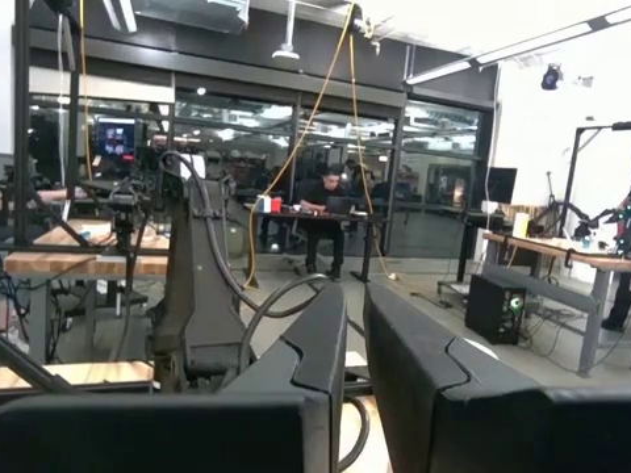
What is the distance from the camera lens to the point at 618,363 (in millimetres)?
3141

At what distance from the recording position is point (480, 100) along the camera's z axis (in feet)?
17.804

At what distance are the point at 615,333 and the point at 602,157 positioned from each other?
4.901 ft

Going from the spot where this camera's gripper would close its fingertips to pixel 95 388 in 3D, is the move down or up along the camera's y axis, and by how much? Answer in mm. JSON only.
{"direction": "down", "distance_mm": 226}

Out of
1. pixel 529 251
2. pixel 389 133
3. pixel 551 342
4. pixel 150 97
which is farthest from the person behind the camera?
pixel 389 133

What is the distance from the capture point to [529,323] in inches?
134.13

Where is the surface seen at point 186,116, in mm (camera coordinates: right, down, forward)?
(-1452, -1350, 4777)

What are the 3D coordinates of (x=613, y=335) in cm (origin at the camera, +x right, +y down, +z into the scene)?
(225.3, 75.1, 317.2)

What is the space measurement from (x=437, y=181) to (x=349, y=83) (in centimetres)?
169.4

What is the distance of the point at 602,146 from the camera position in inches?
142.27

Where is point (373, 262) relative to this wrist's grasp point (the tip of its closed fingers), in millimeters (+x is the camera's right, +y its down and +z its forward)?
(726, 303, 5282)

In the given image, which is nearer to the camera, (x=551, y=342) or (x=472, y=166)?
(x=551, y=342)

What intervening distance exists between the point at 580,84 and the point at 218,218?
17.959 feet

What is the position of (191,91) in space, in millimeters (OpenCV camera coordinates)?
(-1386, -1622, 4746)

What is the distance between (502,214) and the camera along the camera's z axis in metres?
3.677

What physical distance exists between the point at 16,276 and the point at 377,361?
1773mm

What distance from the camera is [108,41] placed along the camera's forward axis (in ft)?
14.558

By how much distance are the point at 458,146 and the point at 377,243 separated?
1.654 meters

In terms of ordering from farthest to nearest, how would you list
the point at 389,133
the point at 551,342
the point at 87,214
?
the point at 389,133 > the point at 551,342 > the point at 87,214

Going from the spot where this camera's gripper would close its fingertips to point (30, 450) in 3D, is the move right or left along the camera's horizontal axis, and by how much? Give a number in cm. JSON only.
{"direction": "left", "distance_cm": 3.4}

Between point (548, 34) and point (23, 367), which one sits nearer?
point (23, 367)

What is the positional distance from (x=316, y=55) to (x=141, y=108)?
206.6 cm

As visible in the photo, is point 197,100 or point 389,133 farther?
point 389,133

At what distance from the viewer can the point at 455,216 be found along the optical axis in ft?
18.523

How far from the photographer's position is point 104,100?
4.594m

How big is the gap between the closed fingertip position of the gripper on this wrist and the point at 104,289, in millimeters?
3046

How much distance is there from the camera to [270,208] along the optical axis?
422.0 cm
